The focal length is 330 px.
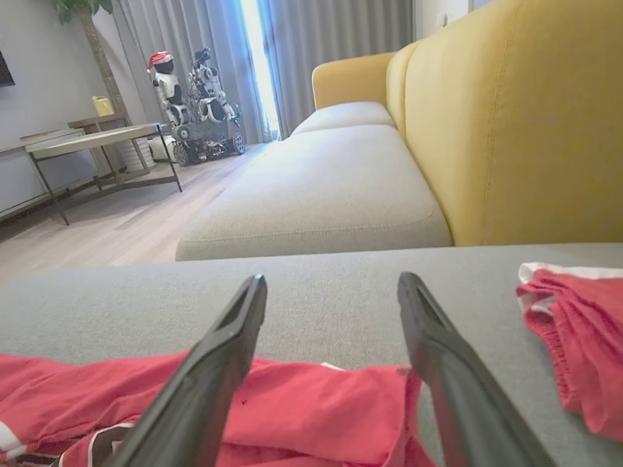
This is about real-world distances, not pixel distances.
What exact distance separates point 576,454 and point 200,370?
0.718 ft

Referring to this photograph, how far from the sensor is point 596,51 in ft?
1.29

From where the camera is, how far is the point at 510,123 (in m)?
0.45

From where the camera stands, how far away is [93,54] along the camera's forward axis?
3068 millimetres

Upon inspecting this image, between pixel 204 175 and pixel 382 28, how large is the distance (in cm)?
222.6

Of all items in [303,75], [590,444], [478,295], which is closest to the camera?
[590,444]

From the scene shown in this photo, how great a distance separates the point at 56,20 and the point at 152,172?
138.3cm

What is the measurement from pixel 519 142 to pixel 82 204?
282.4 centimetres

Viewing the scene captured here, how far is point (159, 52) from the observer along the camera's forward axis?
356.6cm

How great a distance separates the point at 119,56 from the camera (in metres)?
3.40

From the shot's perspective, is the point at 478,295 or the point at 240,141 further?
the point at 240,141

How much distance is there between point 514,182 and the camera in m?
0.48

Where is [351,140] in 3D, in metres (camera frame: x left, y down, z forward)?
(-0.147, -0.338, 1.216)

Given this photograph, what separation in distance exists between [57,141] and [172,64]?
5.397ft

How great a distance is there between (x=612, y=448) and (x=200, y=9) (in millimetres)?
4183

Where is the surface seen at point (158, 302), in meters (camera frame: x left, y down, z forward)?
(0.177, 0.080, 0.384)

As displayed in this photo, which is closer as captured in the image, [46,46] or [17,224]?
[17,224]

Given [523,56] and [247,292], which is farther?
[523,56]

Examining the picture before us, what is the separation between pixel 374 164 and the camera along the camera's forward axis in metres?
0.88

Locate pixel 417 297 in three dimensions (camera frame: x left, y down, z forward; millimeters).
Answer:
(-31, 19, 93)

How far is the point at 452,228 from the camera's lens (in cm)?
61.5

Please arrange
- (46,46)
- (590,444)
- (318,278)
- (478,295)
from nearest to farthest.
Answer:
1. (590,444)
2. (478,295)
3. (318,278)
4. (46,46)

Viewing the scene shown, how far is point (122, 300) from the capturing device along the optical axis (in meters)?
0.41
